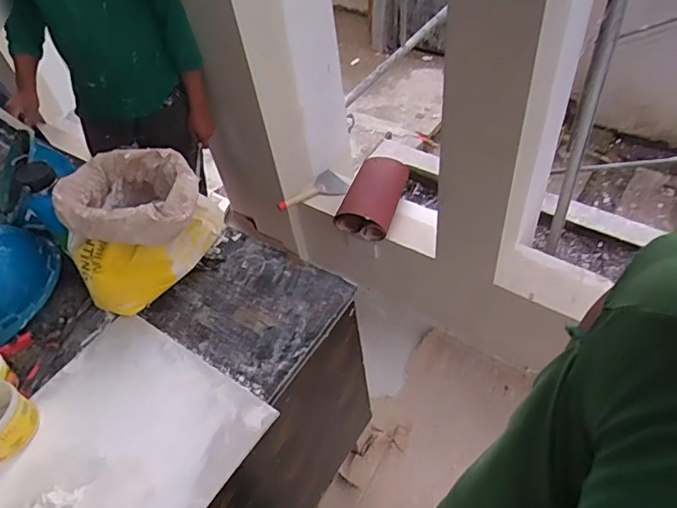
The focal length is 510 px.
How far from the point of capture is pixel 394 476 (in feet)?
5.004

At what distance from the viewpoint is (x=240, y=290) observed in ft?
3.504

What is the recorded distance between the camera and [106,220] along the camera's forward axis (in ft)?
3.012

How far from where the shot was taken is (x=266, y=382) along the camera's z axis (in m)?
0.920

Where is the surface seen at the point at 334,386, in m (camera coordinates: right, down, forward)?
(-0.009, 0.279, 1.076)

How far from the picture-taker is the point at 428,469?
1.545 metres

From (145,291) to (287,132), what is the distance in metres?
0.861

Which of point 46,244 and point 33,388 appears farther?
point 46,244

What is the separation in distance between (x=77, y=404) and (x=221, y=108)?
1.060 metres

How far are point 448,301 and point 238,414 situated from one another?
1.027 meters

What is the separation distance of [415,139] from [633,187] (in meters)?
1.078

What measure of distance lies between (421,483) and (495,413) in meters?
0.325

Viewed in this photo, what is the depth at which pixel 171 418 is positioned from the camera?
88.4 cm

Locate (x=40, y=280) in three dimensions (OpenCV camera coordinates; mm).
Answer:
(-627, 56, 1073)

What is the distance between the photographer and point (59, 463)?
838 millimetres

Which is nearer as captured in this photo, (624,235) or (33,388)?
(33,388)

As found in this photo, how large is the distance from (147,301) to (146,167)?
0.935 feet

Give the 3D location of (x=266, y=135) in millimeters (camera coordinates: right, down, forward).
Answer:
(-240, -396, 1707)

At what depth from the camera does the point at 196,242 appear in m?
1.084

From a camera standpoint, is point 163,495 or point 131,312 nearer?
point 163,495

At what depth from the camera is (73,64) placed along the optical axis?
1.508 metres

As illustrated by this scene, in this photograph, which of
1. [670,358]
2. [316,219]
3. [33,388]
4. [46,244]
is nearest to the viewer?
[670,358]

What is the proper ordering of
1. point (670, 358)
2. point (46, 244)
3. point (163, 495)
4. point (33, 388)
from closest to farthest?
point (670, 358) → point (163, 495) → point (33, 388) → point (46, 244)
